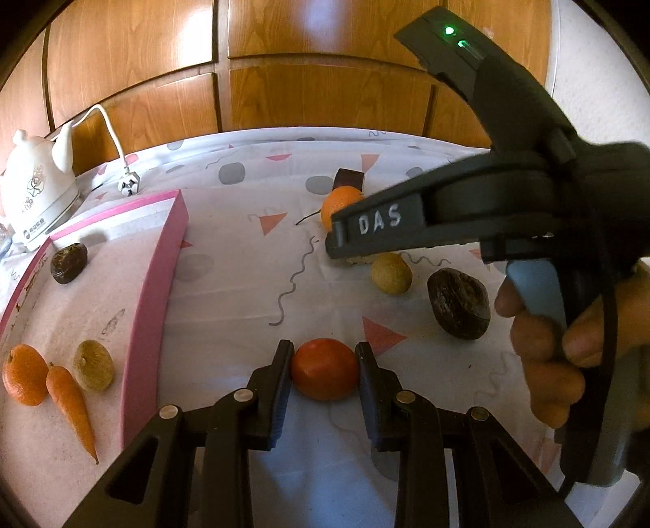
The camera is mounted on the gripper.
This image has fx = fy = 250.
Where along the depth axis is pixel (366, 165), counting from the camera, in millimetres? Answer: Close to 276 millimetres.
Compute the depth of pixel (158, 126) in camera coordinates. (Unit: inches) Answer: I'd say 11.5 inches.
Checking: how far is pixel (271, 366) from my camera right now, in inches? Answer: It's about 3.7 inches away.
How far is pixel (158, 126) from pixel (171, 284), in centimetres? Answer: Approximately 35.5 centimetres.
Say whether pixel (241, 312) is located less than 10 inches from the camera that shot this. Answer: yes
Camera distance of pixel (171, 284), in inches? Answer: Close to 5.7 inches.
